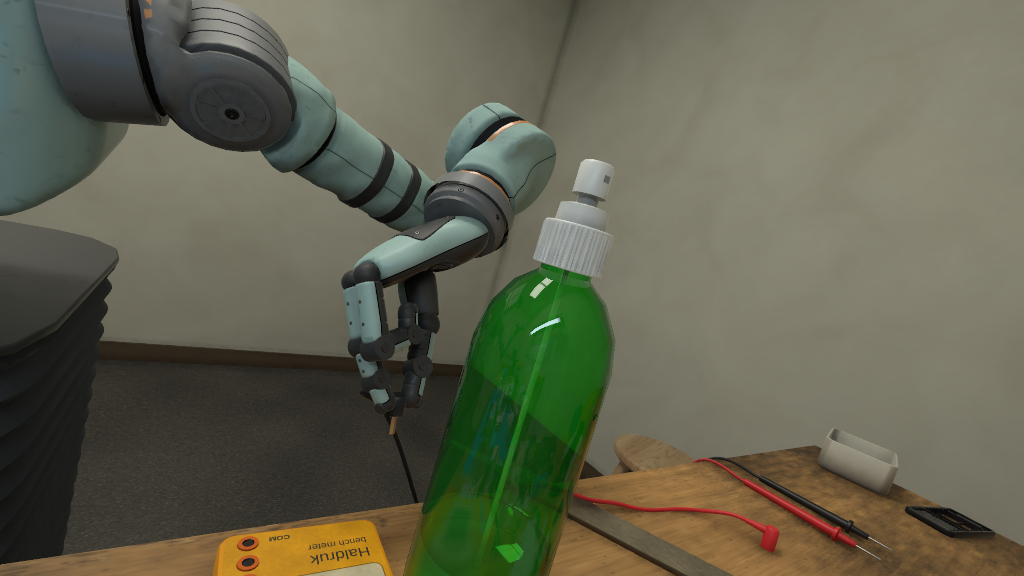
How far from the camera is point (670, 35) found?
197.1 cm

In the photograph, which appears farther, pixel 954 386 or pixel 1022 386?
pixel 954 386

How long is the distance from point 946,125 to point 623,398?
1.353 m

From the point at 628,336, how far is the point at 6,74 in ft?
6.046

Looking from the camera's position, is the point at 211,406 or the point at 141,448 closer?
the point at 141,448

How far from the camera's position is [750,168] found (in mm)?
1568

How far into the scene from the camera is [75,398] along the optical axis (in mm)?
513

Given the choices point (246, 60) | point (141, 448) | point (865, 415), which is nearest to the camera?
point (246, 60)

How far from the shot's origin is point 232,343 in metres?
2.030

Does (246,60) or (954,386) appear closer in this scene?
(246,60)

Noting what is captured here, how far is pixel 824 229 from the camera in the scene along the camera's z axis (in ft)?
4.419

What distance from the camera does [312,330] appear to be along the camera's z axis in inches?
87.35

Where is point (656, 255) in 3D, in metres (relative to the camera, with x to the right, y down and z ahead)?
(0.627, -0.141, 1.830)

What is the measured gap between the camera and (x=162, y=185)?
1.748 meters

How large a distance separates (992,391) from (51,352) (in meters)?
1.703

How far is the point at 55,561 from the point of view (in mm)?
181

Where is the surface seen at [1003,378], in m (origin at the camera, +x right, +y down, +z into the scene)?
(1.170, 0.215, 1.004)

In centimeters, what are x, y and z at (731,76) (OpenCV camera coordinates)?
(88.0, -84.8, 169.1)

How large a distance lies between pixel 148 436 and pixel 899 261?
237.2 cm

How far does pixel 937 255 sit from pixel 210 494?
213.6 centimetres

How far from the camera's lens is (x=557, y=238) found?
188 mm

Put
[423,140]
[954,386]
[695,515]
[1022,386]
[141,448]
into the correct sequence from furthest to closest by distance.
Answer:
[423,140] → [141,448] → [954,386] → [1022,386] → [695,515]

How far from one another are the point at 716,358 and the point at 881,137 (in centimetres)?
84.6
